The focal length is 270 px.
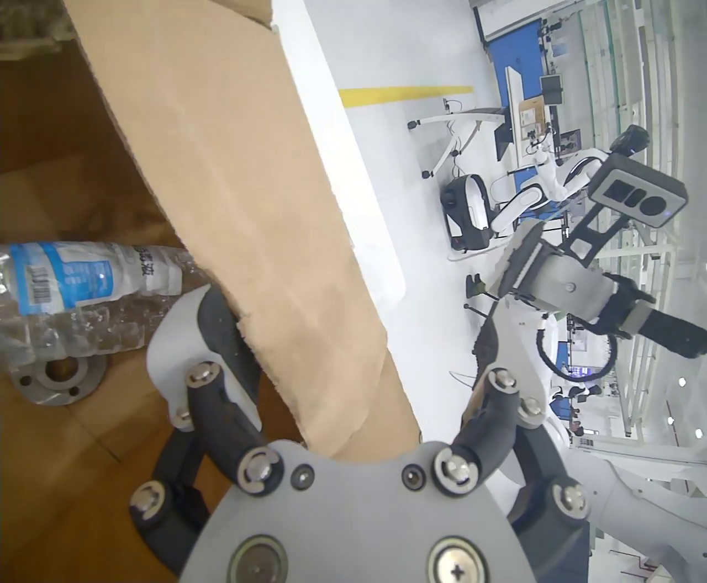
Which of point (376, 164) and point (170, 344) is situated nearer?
point (170, 344)

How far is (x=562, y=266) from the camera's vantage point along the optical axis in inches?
8.28

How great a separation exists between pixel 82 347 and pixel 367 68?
2.109m

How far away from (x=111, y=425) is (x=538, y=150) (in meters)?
2.447

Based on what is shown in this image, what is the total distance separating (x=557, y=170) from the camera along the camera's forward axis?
2000 mm

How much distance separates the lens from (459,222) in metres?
2.437

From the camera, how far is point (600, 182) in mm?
210

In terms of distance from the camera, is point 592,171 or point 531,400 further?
point 592,171

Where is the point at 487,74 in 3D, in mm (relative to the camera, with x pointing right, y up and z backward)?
(2201, 3757, -4332)

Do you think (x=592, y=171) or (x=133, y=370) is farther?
(x=592, y=171)

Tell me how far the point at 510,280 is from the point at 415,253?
76.29 inches

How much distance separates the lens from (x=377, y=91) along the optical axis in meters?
1.724

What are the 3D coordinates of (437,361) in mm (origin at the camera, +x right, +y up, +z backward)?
(675, -600, -2265)

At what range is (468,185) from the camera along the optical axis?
91.67 inches

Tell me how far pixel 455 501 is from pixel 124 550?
0.655 feet

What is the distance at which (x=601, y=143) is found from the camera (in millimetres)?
4930

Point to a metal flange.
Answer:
[55,379]

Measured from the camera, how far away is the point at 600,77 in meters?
4.448

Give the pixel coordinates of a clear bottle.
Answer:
[83,288]
